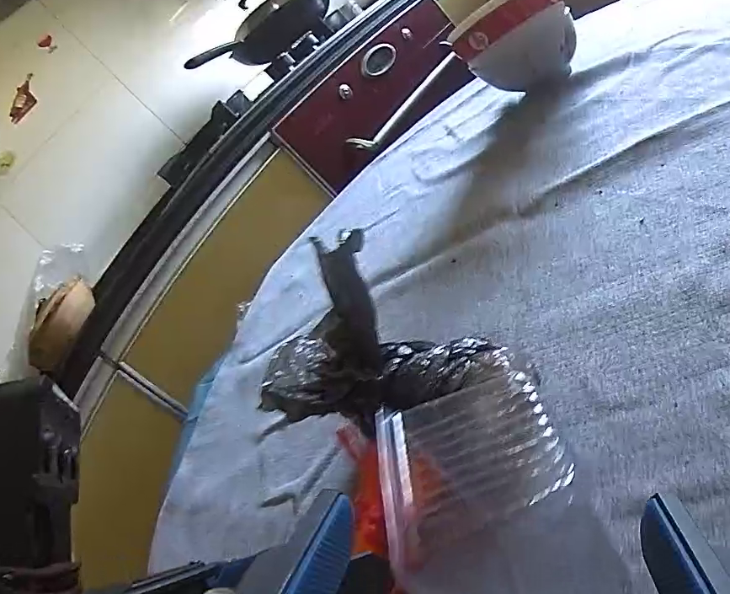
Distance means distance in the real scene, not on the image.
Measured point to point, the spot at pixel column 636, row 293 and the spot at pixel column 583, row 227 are 2.8 inches apart.
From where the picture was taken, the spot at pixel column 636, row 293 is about 8.0 inches away.
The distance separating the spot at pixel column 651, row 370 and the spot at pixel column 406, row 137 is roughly 22.4 inches.
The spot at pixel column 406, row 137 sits 26.9 inches from the camera.
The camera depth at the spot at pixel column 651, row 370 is 6.8 inches.
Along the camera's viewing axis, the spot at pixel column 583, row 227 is 10.4 inches out.
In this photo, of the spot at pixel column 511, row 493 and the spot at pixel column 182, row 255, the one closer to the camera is the spot at pixel column 511, row 493.
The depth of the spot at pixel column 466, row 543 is 7.3 inches.
